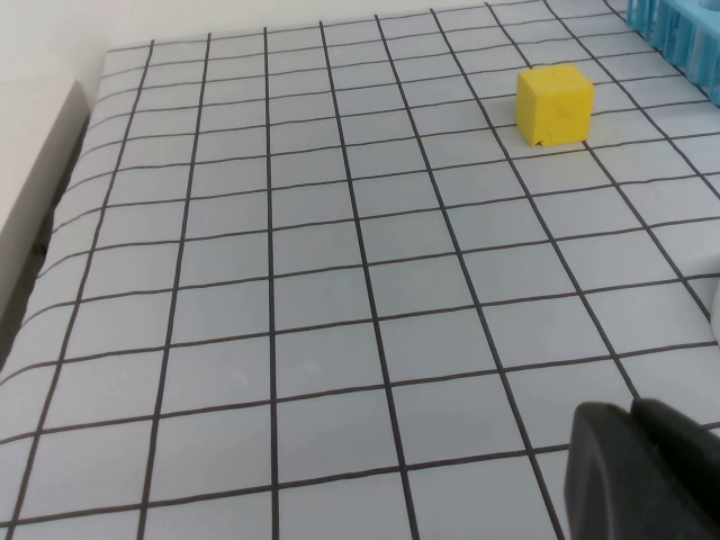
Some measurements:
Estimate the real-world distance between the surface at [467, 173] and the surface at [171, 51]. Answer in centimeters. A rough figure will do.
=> Approx. 33 cm.
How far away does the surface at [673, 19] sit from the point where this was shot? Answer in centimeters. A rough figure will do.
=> Approx. 52 cm.
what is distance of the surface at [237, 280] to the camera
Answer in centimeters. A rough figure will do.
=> Approx. 36 cm.
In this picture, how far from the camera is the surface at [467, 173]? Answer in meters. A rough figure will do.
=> Approx. 0.43 m.
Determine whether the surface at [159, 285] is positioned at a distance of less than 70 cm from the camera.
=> Yes.
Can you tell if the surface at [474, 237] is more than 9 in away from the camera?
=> Yes.
